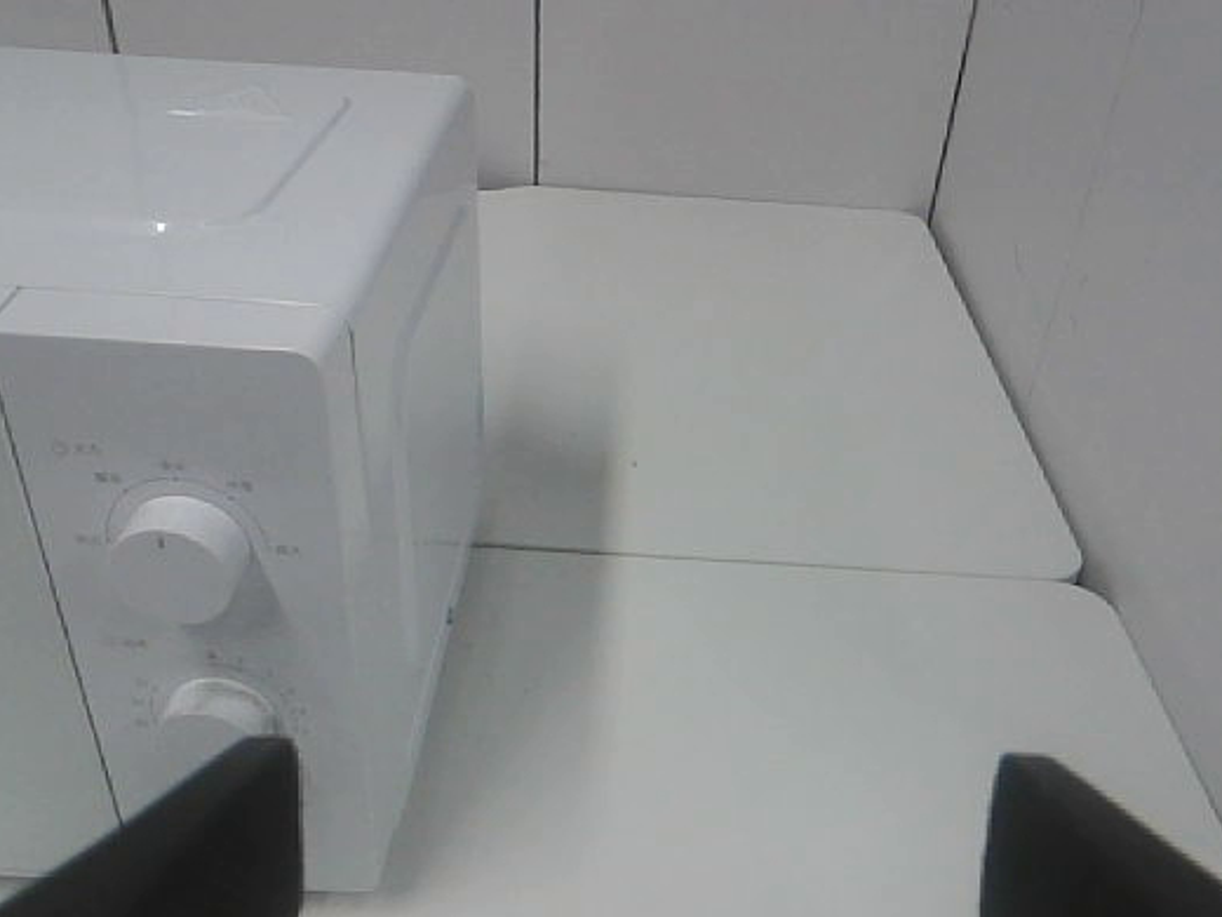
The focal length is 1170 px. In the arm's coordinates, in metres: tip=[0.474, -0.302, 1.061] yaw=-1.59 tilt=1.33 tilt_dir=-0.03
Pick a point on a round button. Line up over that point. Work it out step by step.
Round button: pixel (182, 553)
Going straight down, the gripper lands: below the picture
Offset right in the picture ≈ -0.122 m
Offset up in the picture ≈ 0.192 m
Picture right, in the arm's axes = (cos(yaw), sin(yaw)) = (cos(-1.59), sin(-1.59)) = (-0.019, -1.000)
Picture up, in the arm's axes = (-sin(yaw), cos(yaw)) = (1.000, -0.019)
Move = offset right * picture right + offset up * picture up = -0.122 * (-0.019, -1.000) + 0.192 * (1.000, -0.019) = (0.194, 0.118) m
Goal = tip + move = (0.474, -0.302) + (0.194, 0.118) = (0.668, -0.184) m
Distance to move = sqrt(0.194^2 + 0.118^2) = 0.227 m
Lined up before moving (within 0.02 m)? 0.227 >= 0.02, so no
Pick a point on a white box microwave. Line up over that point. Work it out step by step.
White box microwave: pixel (193, 400)
Going straight down, the gripper lands: below the picture
Offset right in the picture ≈ -0.118 m
Offset up in the picture ≈ 0.207 m
Picture right, in the arm's axes = (cos(yaw), sin(yaw)) = (cos(-1.59), sin(-1.59)) = (-0.019, -1.000)
Picture up, in the arm's axes = (-sin(yaw), cos(yaw)) = (1.000, -0.019)
Move = offset right * picture right + offset up * picture up = -0.118 * (-0.019, -1.000) + 0.207 * (1.000, -0.019) = (0.209, 0.114) m
Goal = tip + move = (0.474, -0.302) + (0.209, 0.114) = (0.683, -0.188) m
Distance to move = sqrt(0.209^2 + 0.114^2) = 0.238 m
Lined up before moving (within 0.02 m)? 0.238 >= 0.02, so no
